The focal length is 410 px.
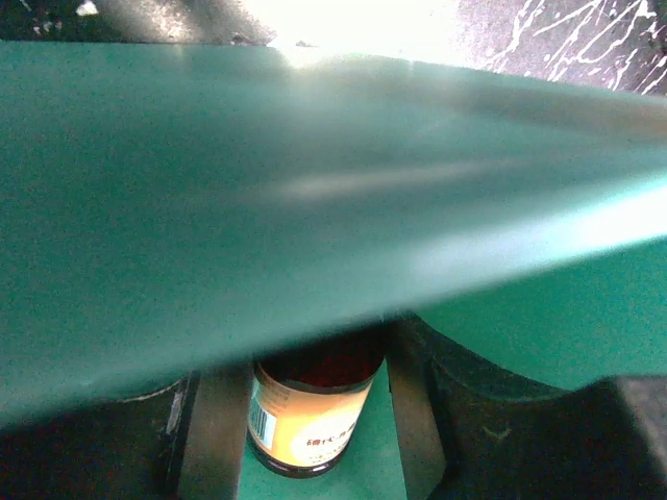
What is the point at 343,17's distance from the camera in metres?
0.128

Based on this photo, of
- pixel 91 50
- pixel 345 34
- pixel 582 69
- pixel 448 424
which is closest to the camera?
pixel 448 424

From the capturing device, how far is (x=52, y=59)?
0.103 meters

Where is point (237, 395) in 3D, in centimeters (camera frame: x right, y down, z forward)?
(-2.6, 4.1, 11.7)

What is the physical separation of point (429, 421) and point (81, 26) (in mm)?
127

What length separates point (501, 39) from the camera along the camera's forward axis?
0.518 ft

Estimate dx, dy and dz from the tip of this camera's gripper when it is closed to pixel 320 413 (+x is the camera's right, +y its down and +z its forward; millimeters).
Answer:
(0, 26, -34)

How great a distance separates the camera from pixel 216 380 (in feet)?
0.320

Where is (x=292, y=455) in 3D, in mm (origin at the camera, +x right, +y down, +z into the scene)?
(-10, 63, 126)

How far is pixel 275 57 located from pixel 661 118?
0.731 ft

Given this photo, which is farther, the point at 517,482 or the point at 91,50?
the point at 91,50

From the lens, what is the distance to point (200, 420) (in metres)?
0.085

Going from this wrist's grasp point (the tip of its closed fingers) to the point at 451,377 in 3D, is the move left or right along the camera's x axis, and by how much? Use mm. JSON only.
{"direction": "right", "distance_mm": 26}

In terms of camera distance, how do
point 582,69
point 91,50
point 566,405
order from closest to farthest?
point 566,405 → point 91,50 → point 582,69

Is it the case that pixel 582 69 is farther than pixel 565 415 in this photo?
Yes

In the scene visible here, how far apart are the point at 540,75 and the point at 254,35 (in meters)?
0.128

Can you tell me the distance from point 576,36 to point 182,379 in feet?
0.669

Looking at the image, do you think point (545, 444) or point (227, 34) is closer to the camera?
point (545, 444)

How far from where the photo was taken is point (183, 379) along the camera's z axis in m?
0.077

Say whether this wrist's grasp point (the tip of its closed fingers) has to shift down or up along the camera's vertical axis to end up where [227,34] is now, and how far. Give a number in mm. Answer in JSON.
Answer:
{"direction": "up", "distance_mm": 81}

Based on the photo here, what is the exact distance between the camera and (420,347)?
99 millimetres

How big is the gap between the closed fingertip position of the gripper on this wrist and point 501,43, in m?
0.124

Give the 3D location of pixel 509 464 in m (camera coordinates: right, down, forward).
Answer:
(0.025, 0.029, 0.056)

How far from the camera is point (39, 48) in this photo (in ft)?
0.329

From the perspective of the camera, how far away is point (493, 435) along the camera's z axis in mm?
56

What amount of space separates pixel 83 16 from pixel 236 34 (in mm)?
38

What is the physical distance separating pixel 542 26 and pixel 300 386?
6.60 inches
